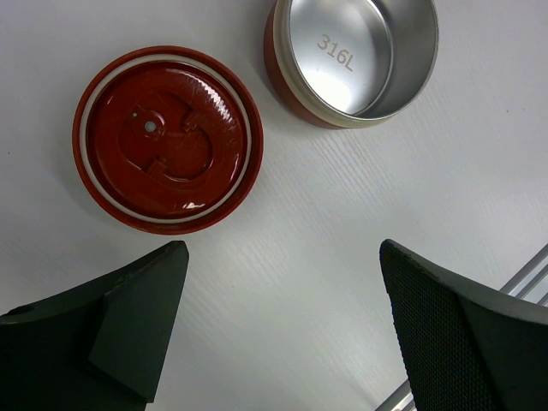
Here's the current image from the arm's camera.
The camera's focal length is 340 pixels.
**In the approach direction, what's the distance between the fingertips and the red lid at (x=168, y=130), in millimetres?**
93mm

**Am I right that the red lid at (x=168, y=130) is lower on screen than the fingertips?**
no

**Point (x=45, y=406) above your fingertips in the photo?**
no

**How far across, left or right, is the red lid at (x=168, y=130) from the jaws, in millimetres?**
73mm left

